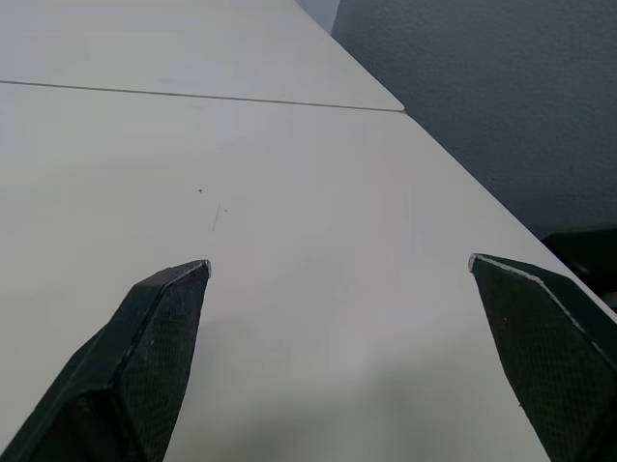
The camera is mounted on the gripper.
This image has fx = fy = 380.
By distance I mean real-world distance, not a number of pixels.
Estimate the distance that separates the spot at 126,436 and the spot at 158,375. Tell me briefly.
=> Around 12 mm, point to point.
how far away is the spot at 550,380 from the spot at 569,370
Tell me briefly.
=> 5 mm or so.
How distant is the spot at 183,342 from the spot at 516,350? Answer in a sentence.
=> The distance is about 73 mm.
